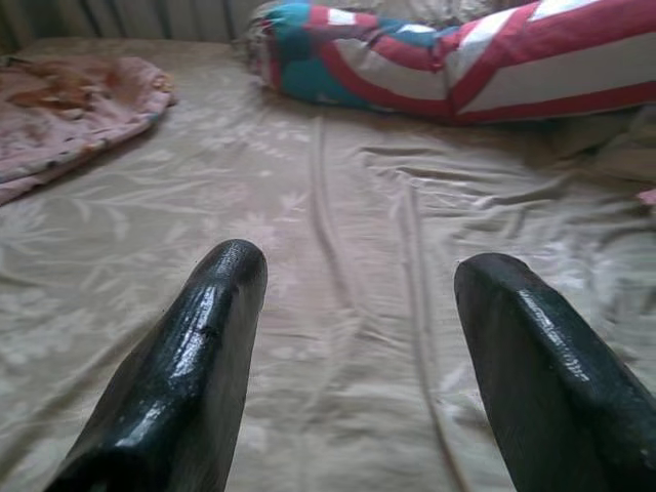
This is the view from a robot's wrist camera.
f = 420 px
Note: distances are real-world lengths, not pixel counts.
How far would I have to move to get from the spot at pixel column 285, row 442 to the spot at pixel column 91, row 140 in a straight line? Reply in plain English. Best guess: 66.2 cm.
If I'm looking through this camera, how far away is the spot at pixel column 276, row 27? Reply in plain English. It's roughly 92.4 cm from the lens.
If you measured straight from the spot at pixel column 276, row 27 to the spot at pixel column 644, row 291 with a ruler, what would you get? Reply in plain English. The distance is about 86.0 cm.
